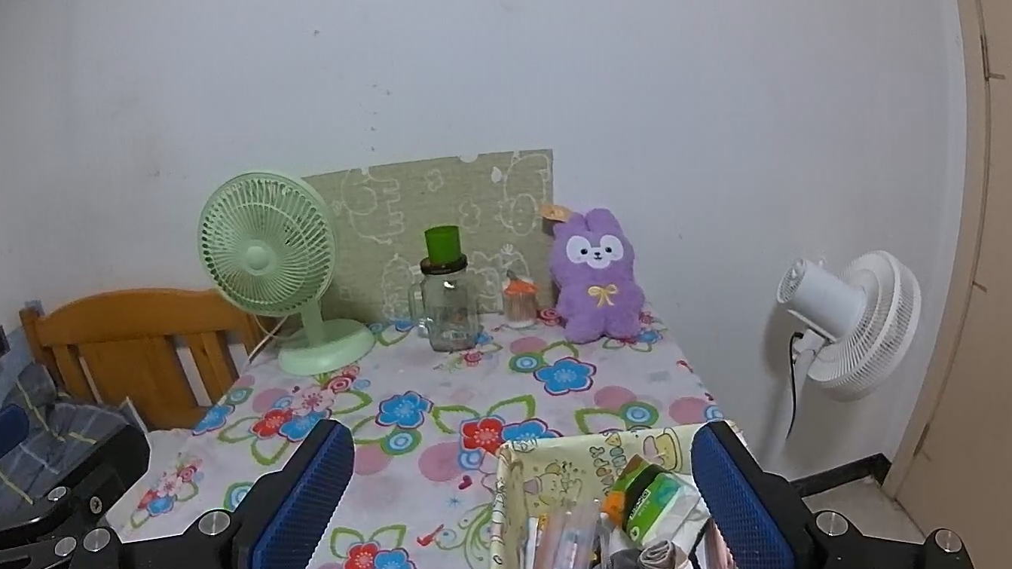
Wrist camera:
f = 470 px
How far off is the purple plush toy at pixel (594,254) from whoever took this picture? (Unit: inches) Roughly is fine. 28 inches
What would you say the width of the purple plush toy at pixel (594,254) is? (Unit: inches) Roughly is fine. 5 inches
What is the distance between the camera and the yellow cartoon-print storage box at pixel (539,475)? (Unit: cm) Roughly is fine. 36 centimeters
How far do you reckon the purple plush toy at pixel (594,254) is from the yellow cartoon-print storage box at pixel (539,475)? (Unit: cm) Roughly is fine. 43 centimeters
